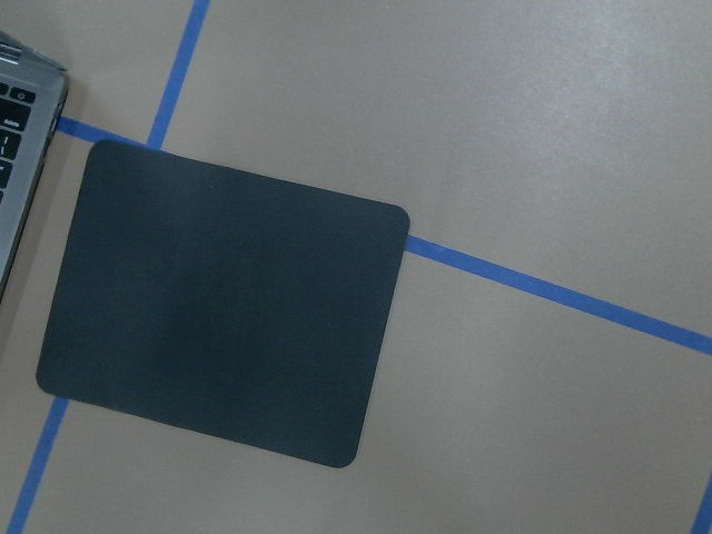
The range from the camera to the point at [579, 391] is 31.2 cm.
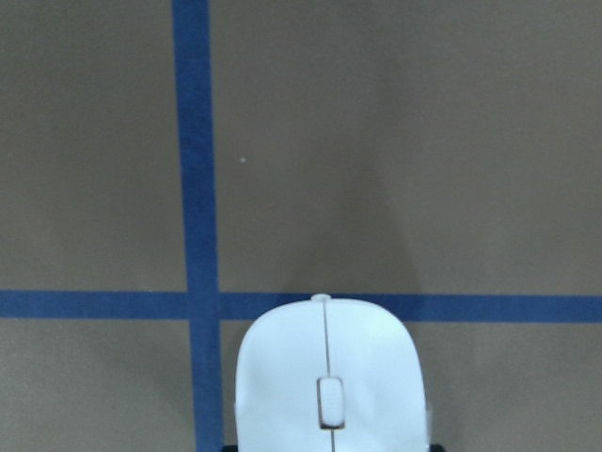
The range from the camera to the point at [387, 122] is 12.6 cm.
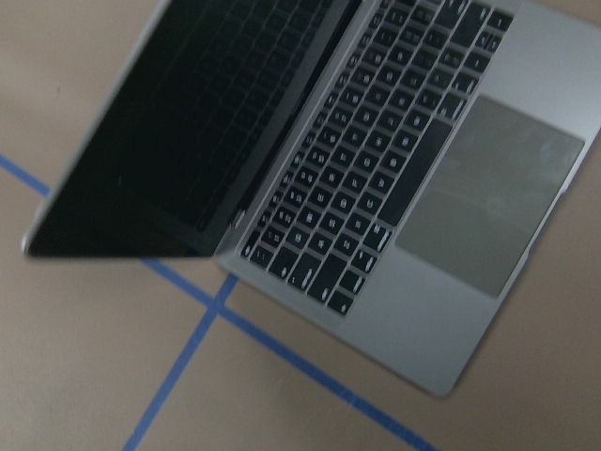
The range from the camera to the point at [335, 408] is 34.7 cm.
